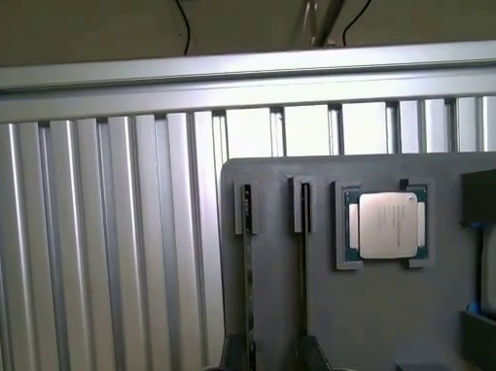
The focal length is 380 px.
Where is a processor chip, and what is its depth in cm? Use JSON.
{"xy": [390, 232], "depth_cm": 24.4}
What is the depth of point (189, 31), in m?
1.102
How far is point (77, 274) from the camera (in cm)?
27.0
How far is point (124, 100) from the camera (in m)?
0.265
